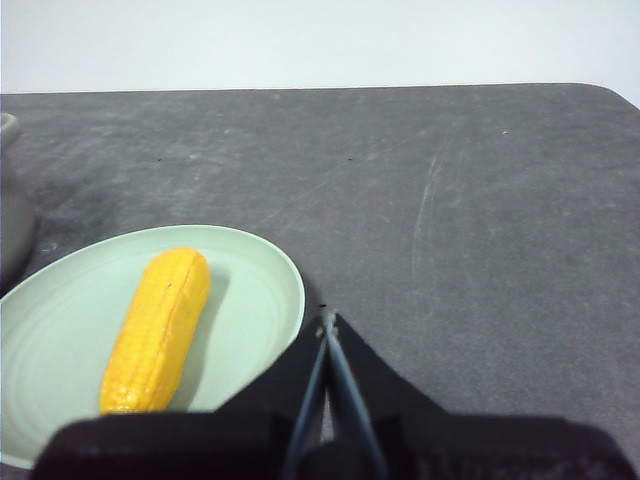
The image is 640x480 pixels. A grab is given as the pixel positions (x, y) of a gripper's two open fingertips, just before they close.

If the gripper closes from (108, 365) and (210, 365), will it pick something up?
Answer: Yes

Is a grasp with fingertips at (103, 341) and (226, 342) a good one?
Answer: Yes

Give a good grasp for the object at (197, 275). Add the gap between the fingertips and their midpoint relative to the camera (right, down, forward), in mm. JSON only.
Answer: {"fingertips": [[109, 338], [225, 346]], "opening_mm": 75, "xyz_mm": [-100, 64, 278]}

